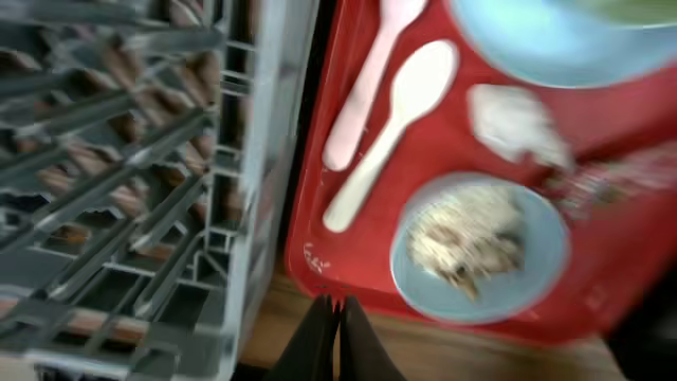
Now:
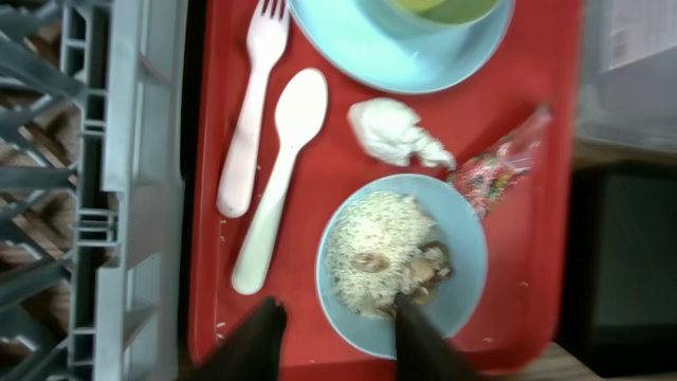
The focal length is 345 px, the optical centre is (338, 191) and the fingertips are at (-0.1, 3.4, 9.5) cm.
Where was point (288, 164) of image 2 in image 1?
[393, 135]
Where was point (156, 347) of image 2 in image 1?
[263, 265]
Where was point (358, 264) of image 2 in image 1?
[433, 233]
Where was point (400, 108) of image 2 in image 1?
[525, 105]
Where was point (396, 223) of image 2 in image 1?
[482, 208]
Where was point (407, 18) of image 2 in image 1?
out of view
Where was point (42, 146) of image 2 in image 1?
[189, 81]
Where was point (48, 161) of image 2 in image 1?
[193, 98]
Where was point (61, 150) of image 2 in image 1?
[203, 86]
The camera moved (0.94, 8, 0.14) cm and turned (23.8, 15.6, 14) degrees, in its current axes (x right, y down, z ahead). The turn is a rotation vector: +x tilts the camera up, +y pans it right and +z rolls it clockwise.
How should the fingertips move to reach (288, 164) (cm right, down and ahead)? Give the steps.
In image 1: (393, 135)
Lens distortion: small
With the camera's turn undone = (393, 135) rotated by (-23.8, -15.6, -14) degrees = (301, 280)
Disparity in y = 280 - 164 = 116 px
Pixels from centre = 280 - 191 = 89 px
Depth = (focal length * move down - pixels from centre * move ahead) / disparity = (345 * 8 - 89 * 0.14) / 116 = (2760 - 12.46) / 116 = 2747.54 / 116 = 23.7 cm
Right of the camera = (x - centre x) * depth / focal length = (288 - 338) * 23.7 / 345 = -3.4 cm
Down from the camera = (y - centre y) * depth / focal length = (164 - 191) * 23.7 / 345 = -1.9 cm
Offset = (right, down, depth) - fingertips = (-3.4, -1.9, 23.7) - (-0.1, 3.4, 9.5) = (-3.3, -5.3, 14.2) cm
Would the fingertips close on that exact spot? no
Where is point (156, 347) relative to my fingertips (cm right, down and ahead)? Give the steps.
In image 1: (263, 265)
Lens distortion: small
With the camera's turn undone = (263, 265) rotated by (-23.8, -15.6, -14) degrees = (173, 499)
Disparity in y = 499 - 347 = 152 px
Pixels from centre = 499 - 191 = 308 px
Depth = (focal length * move down - pixels from centre * move ahead) / disparity = (345 * 8 - 308 * 0.14) / 152 = (2760 - 43.12) / 152 = 2716.88 / 152 = 17.9 cm
Right of the camera: about -9.6 cm
Down from the camera: about 8.2 cm
Offset = (right, down, depth) - fingertips = (-9.6, 8.2, 17.9) - (-0.1, 3.4, 9.5) = (-9.5, 4.8, 8.4) cm
Would the fingertips close on that exact spot? no
